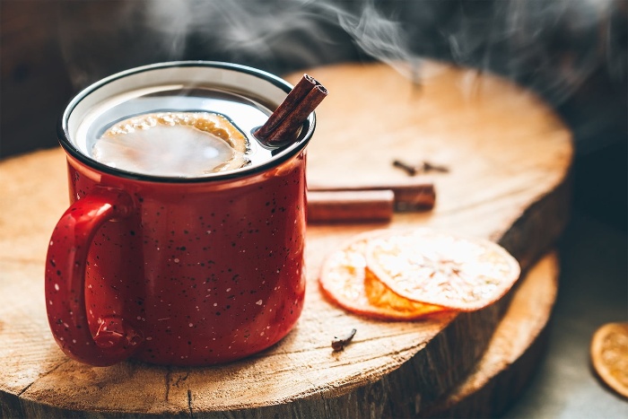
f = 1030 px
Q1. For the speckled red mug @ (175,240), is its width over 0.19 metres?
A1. no

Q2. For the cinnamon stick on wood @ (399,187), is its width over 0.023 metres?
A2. no

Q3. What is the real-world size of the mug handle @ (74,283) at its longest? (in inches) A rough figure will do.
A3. 2 inches

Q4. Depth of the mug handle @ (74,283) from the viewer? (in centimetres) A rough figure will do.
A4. 33 centimetres

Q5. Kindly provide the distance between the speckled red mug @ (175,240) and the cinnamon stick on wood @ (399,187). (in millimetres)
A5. 148 millimetres

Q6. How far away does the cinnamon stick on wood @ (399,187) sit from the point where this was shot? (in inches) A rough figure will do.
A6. 18 inches

